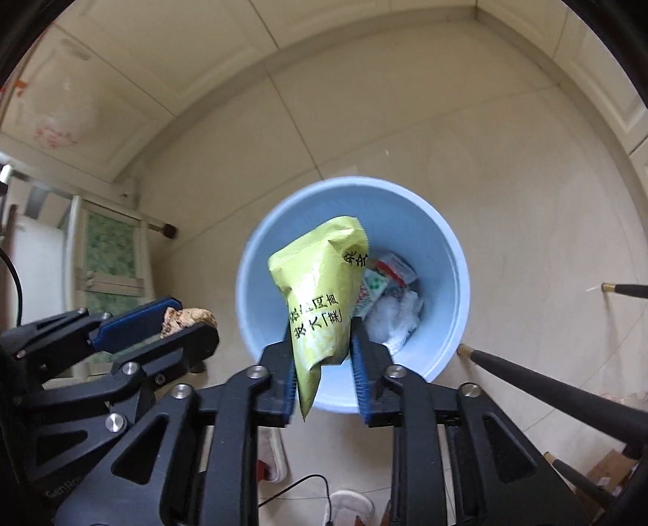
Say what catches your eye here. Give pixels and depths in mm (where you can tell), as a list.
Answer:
- green snack bag (320, 291)
- green-patterned low cabinet (109, 259): 457 mm

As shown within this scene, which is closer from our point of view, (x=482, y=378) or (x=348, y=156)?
(x=482, y=378)

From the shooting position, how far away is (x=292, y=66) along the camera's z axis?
60.2 cm

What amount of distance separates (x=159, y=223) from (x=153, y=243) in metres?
0.09

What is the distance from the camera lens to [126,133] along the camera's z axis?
0.62 m

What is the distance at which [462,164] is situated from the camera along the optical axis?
423 millimetres

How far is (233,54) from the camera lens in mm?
573

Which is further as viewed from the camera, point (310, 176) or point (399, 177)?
point (310, 176)

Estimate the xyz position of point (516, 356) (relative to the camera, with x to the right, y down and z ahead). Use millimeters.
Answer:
(364, 179, 336)

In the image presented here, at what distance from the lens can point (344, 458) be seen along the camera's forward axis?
1.262 feet

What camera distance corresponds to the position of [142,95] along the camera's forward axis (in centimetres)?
53.1

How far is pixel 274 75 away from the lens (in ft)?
2.02

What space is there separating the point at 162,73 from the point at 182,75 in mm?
76

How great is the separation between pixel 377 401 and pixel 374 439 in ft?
1.45

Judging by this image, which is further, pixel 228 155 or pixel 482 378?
pixel 228 155

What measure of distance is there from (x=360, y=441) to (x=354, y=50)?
995mm

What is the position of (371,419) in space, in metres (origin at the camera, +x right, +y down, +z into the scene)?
(0.016, 0.049, 0.065)

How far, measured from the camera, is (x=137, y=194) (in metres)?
0.72
